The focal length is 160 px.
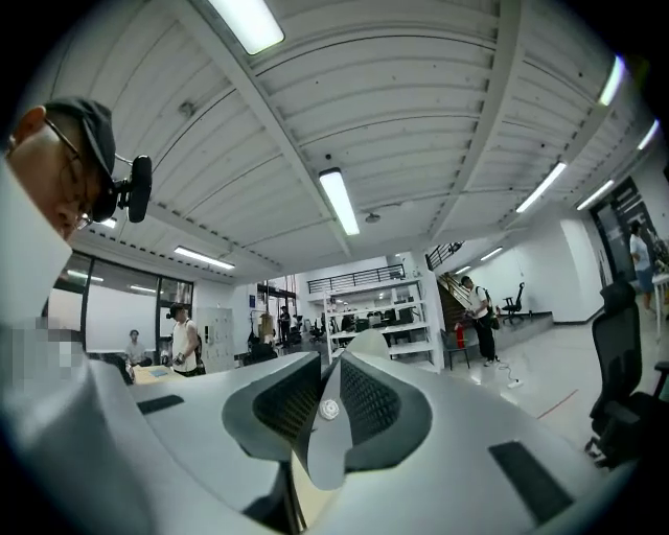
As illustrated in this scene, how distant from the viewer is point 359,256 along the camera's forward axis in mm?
3832

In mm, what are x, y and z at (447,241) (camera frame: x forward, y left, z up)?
(3228, -2800, 752)

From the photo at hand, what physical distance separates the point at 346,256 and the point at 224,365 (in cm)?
458.2

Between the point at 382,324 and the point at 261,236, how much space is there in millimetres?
3134

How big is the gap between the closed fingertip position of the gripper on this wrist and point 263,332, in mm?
6149

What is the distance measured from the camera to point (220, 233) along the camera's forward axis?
239.4cm

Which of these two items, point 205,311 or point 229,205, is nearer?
point 229,205

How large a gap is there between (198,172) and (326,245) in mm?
2656

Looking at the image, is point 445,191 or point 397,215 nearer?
point 445,191

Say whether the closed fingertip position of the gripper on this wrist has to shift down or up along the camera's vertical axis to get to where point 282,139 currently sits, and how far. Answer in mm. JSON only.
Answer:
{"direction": "up", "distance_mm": 1132}

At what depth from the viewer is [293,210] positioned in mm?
2228

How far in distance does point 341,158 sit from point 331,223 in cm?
97.7

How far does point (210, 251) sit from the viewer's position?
283.8cm

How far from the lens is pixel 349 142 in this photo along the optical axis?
1.308 m

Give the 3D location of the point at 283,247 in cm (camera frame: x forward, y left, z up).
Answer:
(328.6, 99.3, 56.3)

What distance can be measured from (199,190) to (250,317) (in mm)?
4875

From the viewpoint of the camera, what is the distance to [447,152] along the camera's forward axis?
1346 mm

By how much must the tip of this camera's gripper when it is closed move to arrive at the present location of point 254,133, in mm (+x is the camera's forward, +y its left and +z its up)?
(951, 668, 1306)

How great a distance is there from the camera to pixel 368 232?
124.36 inches

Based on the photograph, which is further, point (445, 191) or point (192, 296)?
point (192, 296)

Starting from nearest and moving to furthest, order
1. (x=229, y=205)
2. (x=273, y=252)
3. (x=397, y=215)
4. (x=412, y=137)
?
(x=412, y=137)
(x=229, y=205)
(x=397, y=215)
(x=273, y=252)

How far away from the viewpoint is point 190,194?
1475mm

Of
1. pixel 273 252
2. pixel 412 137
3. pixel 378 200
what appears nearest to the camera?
pixel 412 137

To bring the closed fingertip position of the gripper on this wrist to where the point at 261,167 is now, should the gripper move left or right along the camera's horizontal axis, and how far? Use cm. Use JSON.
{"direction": "left", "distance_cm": 72.9}

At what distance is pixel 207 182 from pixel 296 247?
2.152 metres

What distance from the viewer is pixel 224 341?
384.1cm

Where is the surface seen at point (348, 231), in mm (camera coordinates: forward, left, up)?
(2281, -270, 620)
